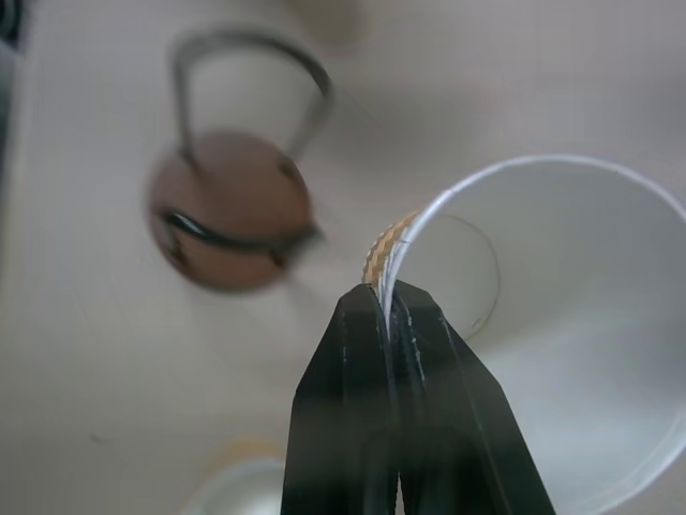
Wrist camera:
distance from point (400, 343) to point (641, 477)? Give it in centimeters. approx 7 centimeters
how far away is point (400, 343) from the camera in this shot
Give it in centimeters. Roughly 7 centimeters.
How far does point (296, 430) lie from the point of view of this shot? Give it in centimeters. Around 6 centimeters.
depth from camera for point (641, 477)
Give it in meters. It's 0.09 meters away.
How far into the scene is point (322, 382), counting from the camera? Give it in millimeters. 67 millimeters or so.
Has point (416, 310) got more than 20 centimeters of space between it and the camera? No
